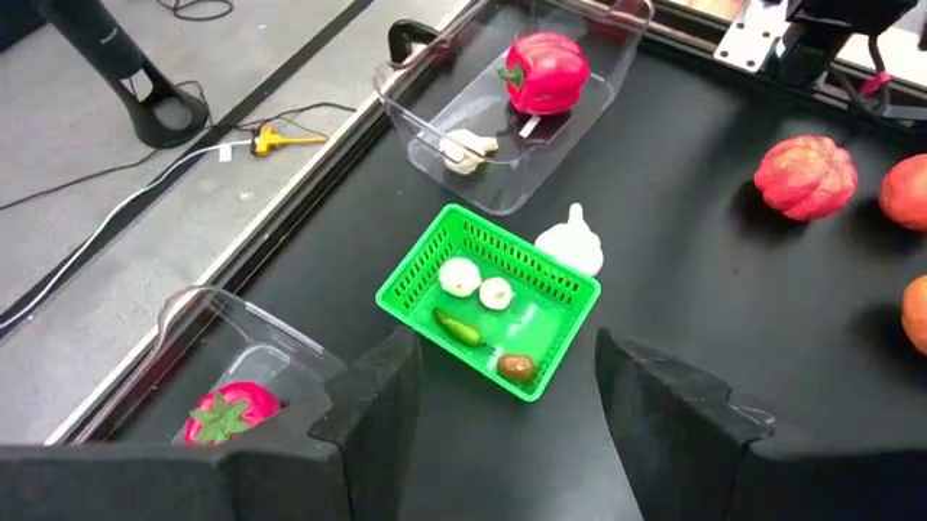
Input: To come at the small red fruit seen at column 806, row 178 from its side facing away from the gripper, should you approach it from its right or left, in the camera's view?
1) left
2) right
Output: 2) right
Input: If the wrist rolled 180 degrees so the camera is upside down, would the small red fruit seen at column 806, row 178 show up to the left or right of the tomato seen at column 242, row 404?
1) left
2) right
Output: 1) left
Input: Sliding a ruler held flat across the picture from its top edge downward, which of the tomato seen at column 242, row 404 or the small red fruit seen at column 806, row 178 does the ruler reach first?
1) the small red fruit
2) the tomato
Output: 1) the small red fruit
Input: If the image is split into two equal columns numbered 0 and 1 from the right, which holds the tomato seen at column 242, row 404, column 1 or column 0?
1) column 0
2) column 1
Output: 2) column 1
